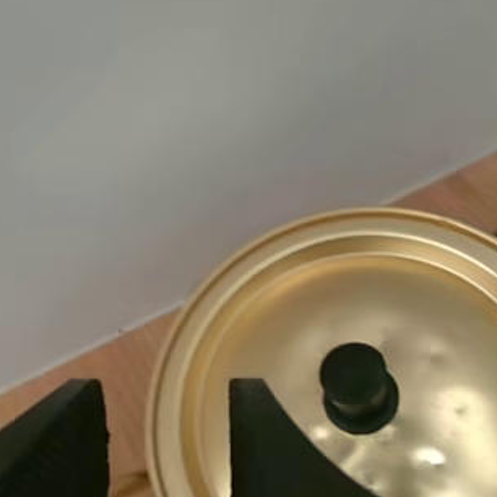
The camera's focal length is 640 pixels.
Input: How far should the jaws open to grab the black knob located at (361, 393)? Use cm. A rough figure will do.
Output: Probably around 2 centimeters.
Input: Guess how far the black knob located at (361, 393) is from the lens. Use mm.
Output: Roughly 211 millimeters.
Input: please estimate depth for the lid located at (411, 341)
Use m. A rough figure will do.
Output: It's roughly 0.24 meters from the lens.
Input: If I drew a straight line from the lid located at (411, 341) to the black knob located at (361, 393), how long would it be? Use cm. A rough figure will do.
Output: Close to 4 centimeters.
